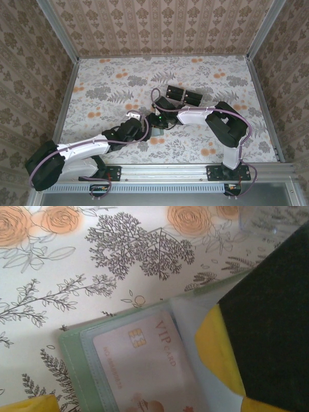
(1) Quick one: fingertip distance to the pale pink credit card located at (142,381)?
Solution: 0.032 meters from the fingertips.
